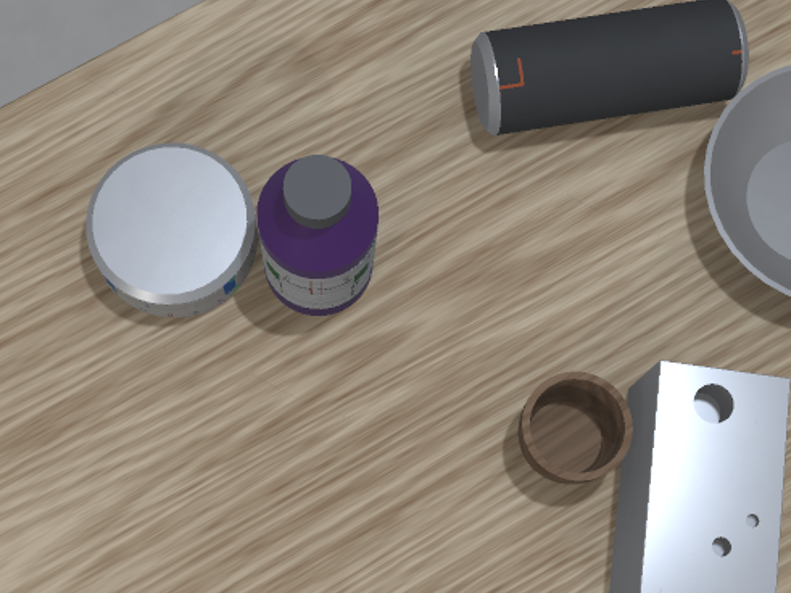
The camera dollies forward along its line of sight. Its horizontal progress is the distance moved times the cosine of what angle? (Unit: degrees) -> 75
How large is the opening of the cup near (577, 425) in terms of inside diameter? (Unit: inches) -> 1.8
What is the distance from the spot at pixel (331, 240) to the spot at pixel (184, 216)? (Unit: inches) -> 3.9
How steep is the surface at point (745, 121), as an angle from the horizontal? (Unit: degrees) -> 52
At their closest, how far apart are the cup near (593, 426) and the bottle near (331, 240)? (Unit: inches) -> 3.9
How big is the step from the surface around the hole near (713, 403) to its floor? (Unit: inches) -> 0.9
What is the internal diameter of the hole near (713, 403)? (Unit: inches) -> 0.7
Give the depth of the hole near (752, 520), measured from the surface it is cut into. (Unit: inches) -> 0.2
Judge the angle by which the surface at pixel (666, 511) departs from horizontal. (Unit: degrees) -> 0
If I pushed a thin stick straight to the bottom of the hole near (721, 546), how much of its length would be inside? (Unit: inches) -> 0.4
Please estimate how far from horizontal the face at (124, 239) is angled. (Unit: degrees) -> 0
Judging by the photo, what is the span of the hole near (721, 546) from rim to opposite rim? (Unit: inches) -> 0.3
